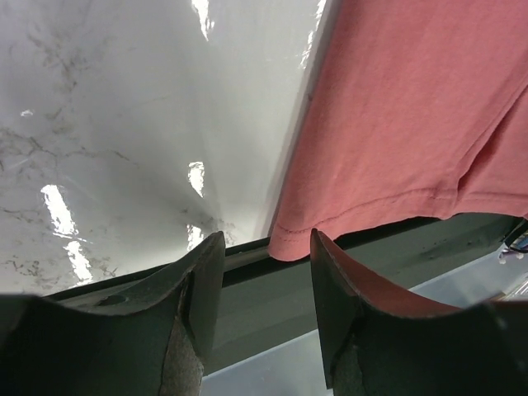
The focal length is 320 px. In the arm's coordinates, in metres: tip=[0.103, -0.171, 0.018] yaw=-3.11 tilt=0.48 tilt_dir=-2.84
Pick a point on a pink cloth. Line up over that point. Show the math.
Pink cloth: at (415, 131)
Where the gripper would land: (253, 222)
Error right in the picture ≈ 0.090 m
Error up in the picture ≈ 0.028 m
Picture right, in the arm's axes = (cos(yaw), sin(yaw)) = (cos(-3.11), sin(-3.11)) = (-1.000, -0.032)
Picture up, in the arm's axes = (-sin(yaw), cos(yaw)) = (0.032, -1.000)
Move = error right × picture right + error up × picture up = 0.090 × (-1.000, -0.032) + 0.028 × (0.032, -1.000) = (-0.089, -0.031) m
Goal = tip + move = (0.103, -0.171) + (-0.089, -0.031) = (0.014, -0.202) m
Length of the move = √((-0.089)² + (-0.031)²) = 0.094 m
Lined up before the move (within 0.02 m)? 0.094 ≥ 0.02, so no
